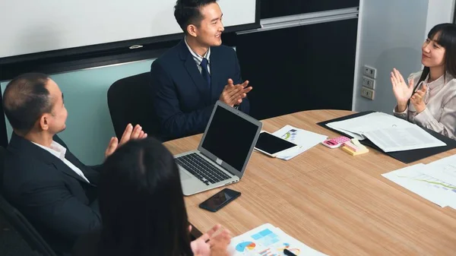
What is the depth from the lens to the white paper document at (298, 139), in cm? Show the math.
Edges: (277, 158), (321, 134)
Physical size across the view ≈ 21.5 cm
Size in the image = sqrt((321 - 277)^2 + (158 - 134)^2) = 50 px
Focal length ≈ 580 px
Distance = focal length * physical size / size in the image = 580 * 21.5 / 50 = 249.4 cm
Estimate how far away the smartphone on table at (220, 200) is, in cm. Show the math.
Edges: (198, 206), (241, 193)
Physical size across the view ≈ 15.0 cm
Size in the image = sqrt((241 - 198)^2 + (206 - 193)^2) = 45 px
Distance = focal length * physical size / size in the image = 580 * 15.0 / 45 = 193.3 cm
